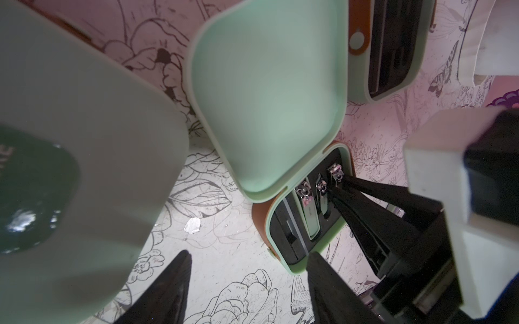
<question>Estimate the distance from the fingertips to the lid at (265, 71). (Unit: centimeters) Return JSON.</question>
<answer>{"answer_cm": 10.2}</answer>
